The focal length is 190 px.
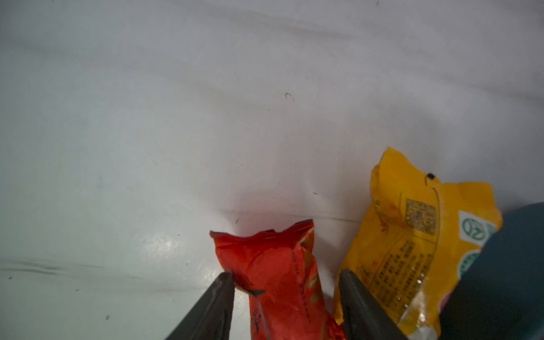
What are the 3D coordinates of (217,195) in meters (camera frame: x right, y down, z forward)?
(-0.035, 0.015, 0.114)

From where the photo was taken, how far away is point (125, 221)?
110 millimetres

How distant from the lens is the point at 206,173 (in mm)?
112

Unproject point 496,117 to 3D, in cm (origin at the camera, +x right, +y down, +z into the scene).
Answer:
(14.9, -3.2, 12.8)

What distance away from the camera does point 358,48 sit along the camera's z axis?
112 mm

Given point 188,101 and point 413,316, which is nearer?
point 413,316

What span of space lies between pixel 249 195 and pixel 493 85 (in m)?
0.172

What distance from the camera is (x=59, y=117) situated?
98mm

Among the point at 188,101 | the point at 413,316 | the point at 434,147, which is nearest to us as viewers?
the point at 413,316

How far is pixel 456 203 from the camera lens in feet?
0.279

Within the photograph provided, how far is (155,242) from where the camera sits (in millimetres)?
114

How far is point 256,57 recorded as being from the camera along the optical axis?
0.106 m

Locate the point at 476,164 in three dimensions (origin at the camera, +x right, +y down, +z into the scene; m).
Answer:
(0.139, -0.003, 0.131)

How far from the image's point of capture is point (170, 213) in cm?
11.3

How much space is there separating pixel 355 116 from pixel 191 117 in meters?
0.097

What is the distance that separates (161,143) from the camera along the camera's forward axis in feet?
0.349

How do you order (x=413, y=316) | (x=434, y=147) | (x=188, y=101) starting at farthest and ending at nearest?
1. (x=434, y=147)
2. (x=188, y=101)
3. (x=413, y=316)

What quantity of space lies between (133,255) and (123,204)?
30mm

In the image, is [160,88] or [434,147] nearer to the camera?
[160,88]

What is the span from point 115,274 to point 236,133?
0.108m

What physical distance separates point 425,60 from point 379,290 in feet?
0.418
